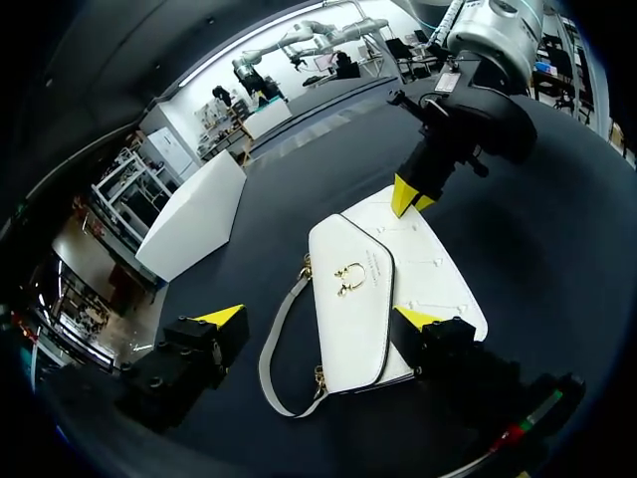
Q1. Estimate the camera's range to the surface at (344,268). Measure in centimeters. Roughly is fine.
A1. around 20cm

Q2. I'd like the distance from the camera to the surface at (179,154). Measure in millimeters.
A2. around 3556mm

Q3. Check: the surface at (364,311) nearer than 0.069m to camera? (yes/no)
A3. no

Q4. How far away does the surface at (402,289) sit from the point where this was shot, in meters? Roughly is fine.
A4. around 0.16m

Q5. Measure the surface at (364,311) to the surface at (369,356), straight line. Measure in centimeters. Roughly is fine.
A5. around 4cm

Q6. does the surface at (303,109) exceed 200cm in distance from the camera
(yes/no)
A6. no

